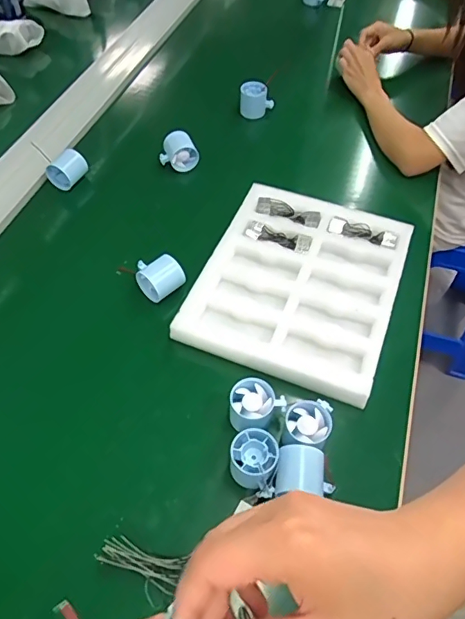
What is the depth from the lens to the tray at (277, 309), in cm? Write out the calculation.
Edge pixels: (174, 315), (372, 388)
True span across the view ≈ 31.5 cm
Span in the image = √((372 - 174)² + (388 - 315)²) = 211 px
Focal length ≈ 490 px
Depth = focal length × true span / span in the image = 490 × 31.5 / 211 = 73.2 cm
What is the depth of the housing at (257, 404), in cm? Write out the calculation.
Edge pixels: (229, 404), (286, 404)
True span across the view ≈ 7.2 cm
Span in the image = 286 - 229 = 57 px
Depth = focal length × true span / span in the image = 490 × 7.2 / 57 = 61.9 cm
